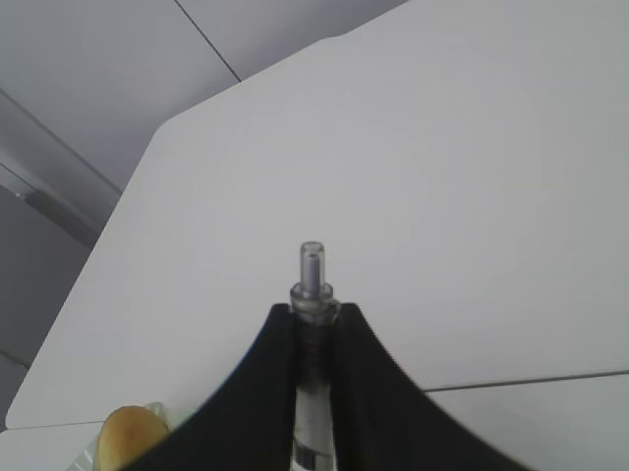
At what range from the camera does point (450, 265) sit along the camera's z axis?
38.0 cm

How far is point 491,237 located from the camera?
14.75 inches

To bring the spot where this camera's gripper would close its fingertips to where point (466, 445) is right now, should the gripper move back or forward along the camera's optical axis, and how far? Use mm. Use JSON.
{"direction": "back", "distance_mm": 57}

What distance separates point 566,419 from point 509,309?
0.255ft

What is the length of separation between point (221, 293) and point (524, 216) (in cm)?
31.9

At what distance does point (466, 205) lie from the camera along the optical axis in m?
0.409

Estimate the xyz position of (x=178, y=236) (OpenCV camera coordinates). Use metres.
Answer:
(-0.192, 0.028, 0.668)

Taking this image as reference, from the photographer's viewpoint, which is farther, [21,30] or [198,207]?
[21,30]

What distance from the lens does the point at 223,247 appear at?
58.5cm

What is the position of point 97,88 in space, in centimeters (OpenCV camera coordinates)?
(-45.2, -26.4, 100.2)

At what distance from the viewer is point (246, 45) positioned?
34.84 inches

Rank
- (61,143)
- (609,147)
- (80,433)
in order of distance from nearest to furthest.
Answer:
(609,147) < (80,433) < (61,143)

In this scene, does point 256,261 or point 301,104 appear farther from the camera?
point 301,104

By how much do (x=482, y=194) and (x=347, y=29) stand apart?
528 millimetres

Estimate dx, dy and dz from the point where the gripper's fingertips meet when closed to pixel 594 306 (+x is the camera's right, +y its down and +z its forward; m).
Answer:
(0.172, 0.030, 0.179)

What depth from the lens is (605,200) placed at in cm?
34.1

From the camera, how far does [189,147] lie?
857mm

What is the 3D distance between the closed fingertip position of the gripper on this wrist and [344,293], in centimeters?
30.8

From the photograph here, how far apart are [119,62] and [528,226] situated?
0.854m

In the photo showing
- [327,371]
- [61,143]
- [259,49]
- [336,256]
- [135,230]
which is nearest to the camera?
[327,371]

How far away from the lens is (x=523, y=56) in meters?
0.490

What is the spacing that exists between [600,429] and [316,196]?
0.348 meters

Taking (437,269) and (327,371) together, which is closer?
(327,371)

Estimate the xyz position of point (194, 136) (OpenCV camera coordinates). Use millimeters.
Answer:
(-224, -146, 879)

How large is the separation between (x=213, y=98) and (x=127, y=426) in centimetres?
70.9

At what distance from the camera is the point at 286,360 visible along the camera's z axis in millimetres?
89

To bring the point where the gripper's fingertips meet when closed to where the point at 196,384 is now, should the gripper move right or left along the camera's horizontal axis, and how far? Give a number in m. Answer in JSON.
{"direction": "left", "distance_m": 0.114}
